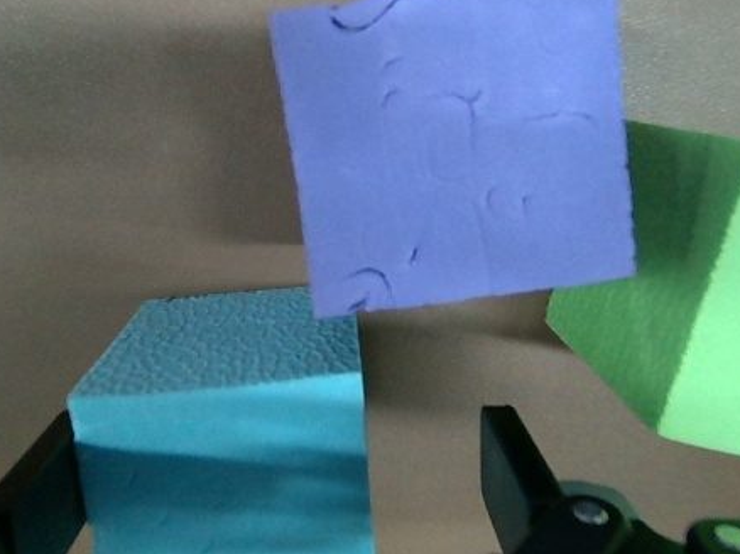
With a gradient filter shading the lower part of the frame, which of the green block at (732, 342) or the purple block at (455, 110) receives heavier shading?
the green block
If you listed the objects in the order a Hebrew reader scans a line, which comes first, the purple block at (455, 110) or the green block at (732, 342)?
the green block
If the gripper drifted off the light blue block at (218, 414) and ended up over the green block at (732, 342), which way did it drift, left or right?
right
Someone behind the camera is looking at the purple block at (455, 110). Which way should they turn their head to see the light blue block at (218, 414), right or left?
left
